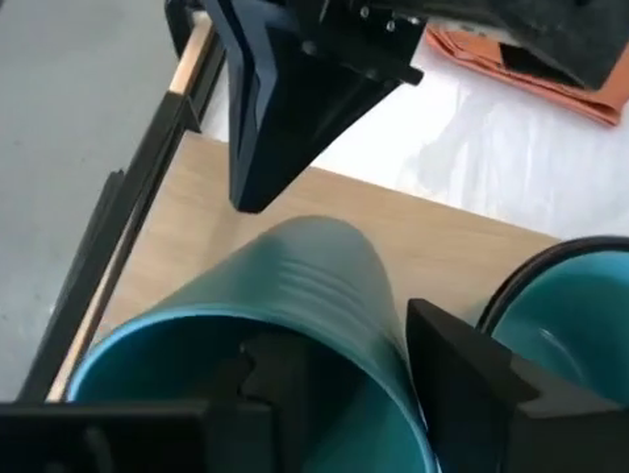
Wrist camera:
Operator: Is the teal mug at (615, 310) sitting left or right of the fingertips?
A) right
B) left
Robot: A) right
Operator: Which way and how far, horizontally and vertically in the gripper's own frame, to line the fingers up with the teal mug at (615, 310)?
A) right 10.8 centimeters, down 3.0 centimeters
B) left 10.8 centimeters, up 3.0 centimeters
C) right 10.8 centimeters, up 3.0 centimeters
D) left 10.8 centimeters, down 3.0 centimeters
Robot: A) right 10.8 centimeters, down 3.0 centimeters
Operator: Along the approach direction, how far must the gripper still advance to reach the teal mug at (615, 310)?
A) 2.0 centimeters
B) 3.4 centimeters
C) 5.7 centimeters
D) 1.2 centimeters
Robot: C) 5.7 centimeters
